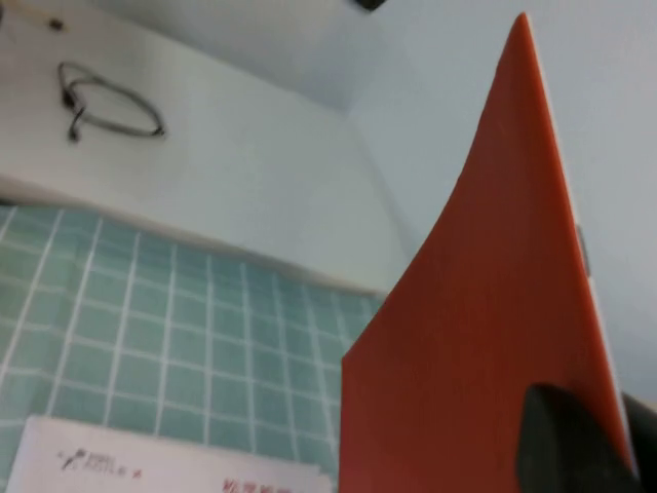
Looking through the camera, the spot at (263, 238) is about 637 millimeters away.
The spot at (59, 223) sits 544 millimeters from the camera.
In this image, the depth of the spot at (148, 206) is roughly 587 millimeters.
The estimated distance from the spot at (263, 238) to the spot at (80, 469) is 303 millimeters.
